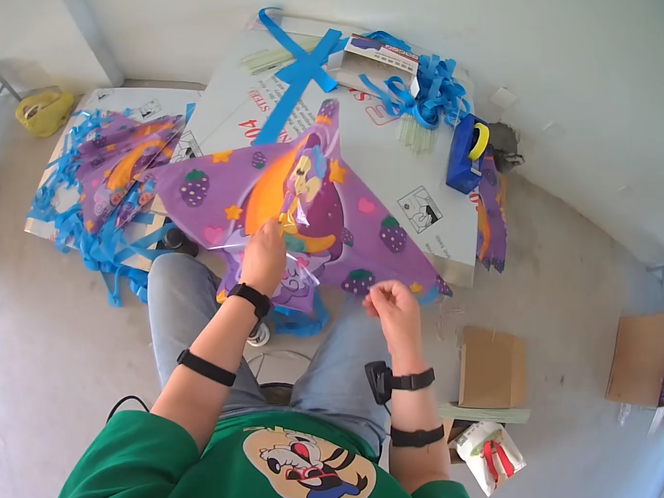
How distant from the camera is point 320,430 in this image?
0.434 meters

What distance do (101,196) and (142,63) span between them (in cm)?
70.6

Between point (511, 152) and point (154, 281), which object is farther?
point (511, 152)

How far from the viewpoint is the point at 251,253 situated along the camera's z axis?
0.474 meters

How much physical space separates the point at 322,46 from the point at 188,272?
2.444 feet

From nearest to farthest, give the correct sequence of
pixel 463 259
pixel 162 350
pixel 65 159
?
pixel 162 350, pixel 463 259, pixel 65 159

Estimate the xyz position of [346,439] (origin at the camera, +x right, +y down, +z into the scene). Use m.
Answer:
(0.030, 0.327, 0.440)

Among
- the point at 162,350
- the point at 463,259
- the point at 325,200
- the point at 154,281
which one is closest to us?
the point at 162,350

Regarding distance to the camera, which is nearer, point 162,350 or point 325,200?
point 162,350

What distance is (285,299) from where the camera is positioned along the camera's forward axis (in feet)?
1.699

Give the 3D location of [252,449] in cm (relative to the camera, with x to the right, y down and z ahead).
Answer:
(-8.1, 21.1, 25.4)

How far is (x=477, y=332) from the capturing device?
1094 mm

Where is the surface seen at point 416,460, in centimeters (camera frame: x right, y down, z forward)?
(13.2, 30.8, 34.6)

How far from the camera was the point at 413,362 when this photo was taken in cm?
40.3

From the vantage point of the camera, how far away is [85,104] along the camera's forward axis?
3.176 feet

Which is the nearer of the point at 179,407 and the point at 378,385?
the point at 179,407

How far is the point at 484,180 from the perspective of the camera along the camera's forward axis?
3.530 ft

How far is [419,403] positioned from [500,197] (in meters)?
1.015

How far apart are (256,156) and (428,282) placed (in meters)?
0.490

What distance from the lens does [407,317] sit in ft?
1.399

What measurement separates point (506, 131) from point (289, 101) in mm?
949

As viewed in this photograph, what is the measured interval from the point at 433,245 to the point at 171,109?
3.883ft

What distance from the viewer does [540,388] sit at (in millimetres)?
1092
